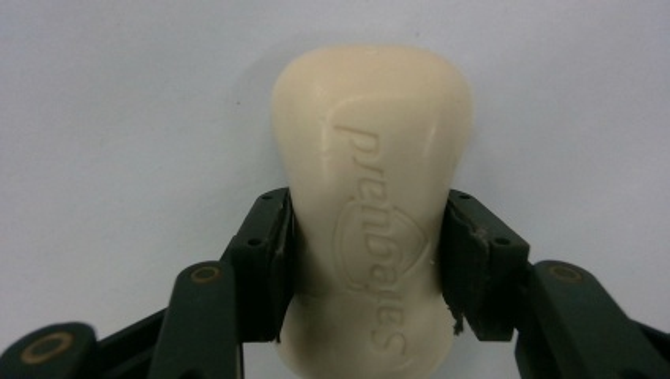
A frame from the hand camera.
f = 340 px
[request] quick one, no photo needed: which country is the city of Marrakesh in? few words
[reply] Morocco
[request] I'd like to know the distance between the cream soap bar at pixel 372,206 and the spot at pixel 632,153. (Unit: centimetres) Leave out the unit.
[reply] 10.4
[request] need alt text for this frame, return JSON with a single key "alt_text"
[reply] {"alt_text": "A cream bar with embossed lettering between two black gripper fingers over a pale surface"}
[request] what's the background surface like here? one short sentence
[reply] It's a plain, pale grey-white surface.
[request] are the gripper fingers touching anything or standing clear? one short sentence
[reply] The fingers are closed in against both sides of the cream bar.
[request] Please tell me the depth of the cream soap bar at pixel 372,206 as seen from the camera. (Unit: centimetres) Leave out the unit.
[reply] 8.2
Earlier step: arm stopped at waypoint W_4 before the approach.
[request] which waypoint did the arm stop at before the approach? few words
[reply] Waypoint W_4
